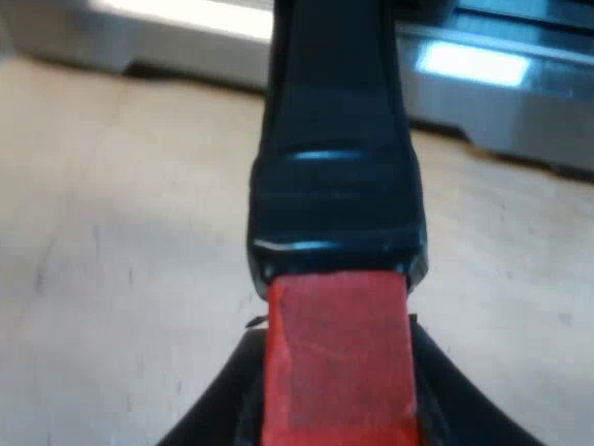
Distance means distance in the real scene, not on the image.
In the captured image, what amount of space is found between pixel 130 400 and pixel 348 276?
7.72 inches

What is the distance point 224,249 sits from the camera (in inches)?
11.29

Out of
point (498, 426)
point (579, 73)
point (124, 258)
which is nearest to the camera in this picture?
point (498, 426)

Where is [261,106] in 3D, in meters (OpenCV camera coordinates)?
(-0.018, -0.058, 0.320)

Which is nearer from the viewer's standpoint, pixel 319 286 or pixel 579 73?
pixel 319 286

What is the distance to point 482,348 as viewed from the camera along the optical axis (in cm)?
25.6

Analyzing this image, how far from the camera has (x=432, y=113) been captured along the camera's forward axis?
265 mm

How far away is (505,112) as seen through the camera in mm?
251

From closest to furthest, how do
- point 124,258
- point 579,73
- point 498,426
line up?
point 498,426
point 579,73
point 124,258

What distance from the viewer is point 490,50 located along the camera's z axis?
247mm

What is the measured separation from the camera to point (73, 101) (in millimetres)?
332

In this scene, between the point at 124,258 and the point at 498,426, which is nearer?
the point at 498,426

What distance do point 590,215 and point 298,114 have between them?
216 mm

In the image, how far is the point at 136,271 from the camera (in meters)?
0.286

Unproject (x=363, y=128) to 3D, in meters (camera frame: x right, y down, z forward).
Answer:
(0.011, -0.015, 0.103)

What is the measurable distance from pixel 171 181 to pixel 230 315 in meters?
0.075

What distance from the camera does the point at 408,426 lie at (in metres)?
0.081

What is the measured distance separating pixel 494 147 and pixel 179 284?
0.490ft

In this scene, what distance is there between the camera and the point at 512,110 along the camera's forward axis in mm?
250

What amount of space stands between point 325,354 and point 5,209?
0.264 meters

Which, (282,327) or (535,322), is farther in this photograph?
(535,322)

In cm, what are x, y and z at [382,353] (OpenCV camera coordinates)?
(1.2, 1.8, 8.6)

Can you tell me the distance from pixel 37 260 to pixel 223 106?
0.114m
